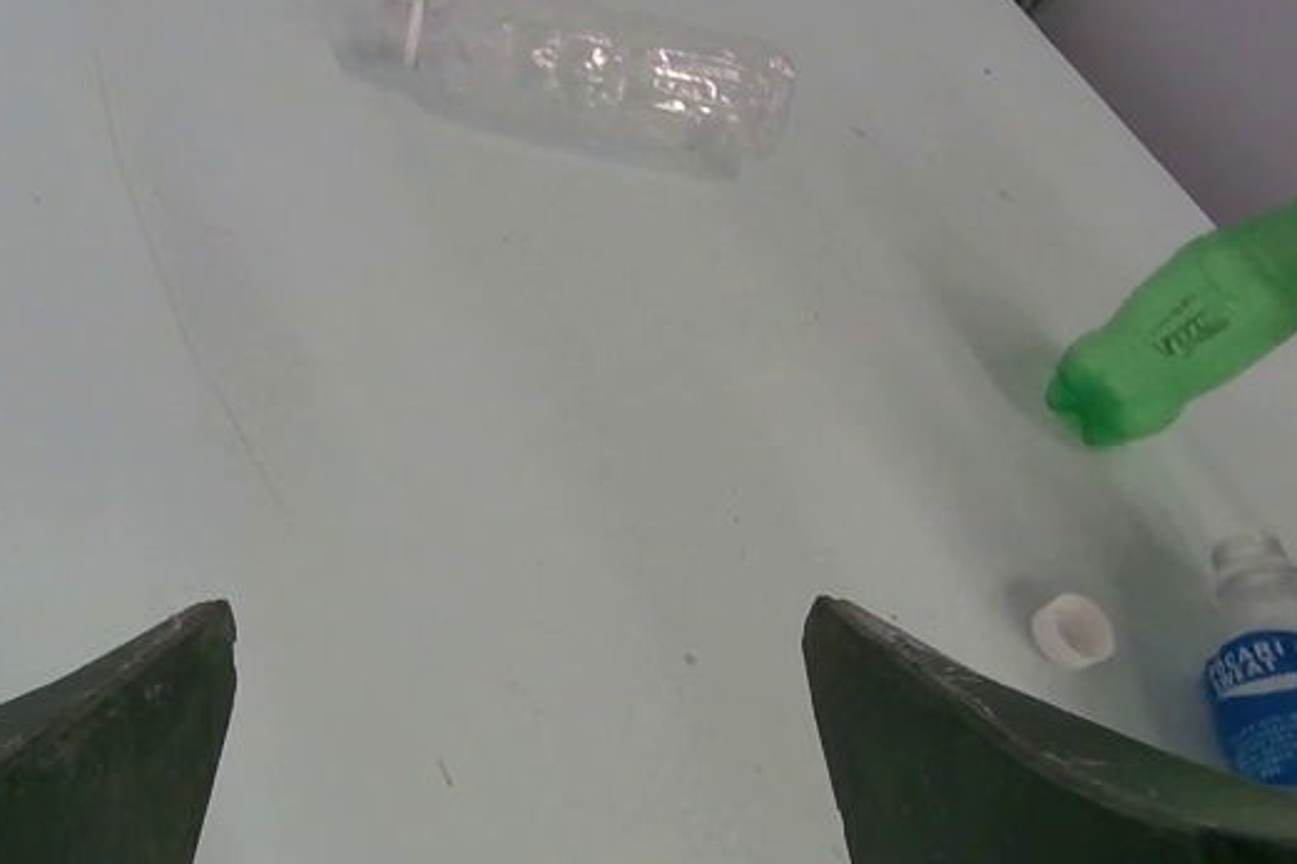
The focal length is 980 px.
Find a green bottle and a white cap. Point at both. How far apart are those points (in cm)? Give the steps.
Green bottle: pixel (1233, 295), depth ≈ 41.5 cm
White cap: pixel (1074, 631), depth ≈ 42.4 cm
Gap in the image plane ≈ 15.9 cm
Depth gap = 42.4 - 41.5 = 0.9 cm
Total distance = √(gap in the image plane² + depth gap²) = √(15.9² + 0.9²) = 15.9 cm
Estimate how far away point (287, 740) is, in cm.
31.3
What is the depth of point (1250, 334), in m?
0.419
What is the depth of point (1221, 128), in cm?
69.7
